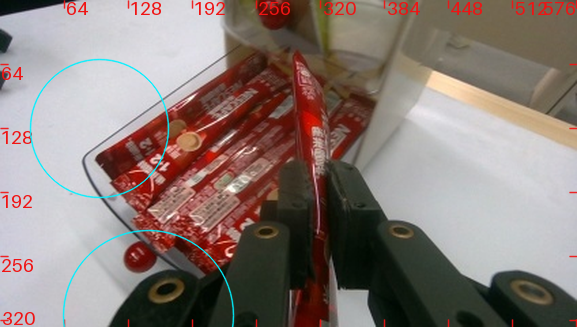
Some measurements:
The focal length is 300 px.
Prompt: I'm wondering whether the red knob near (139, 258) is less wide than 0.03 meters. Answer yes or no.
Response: yes

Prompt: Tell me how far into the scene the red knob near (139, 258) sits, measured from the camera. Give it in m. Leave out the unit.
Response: 0.16

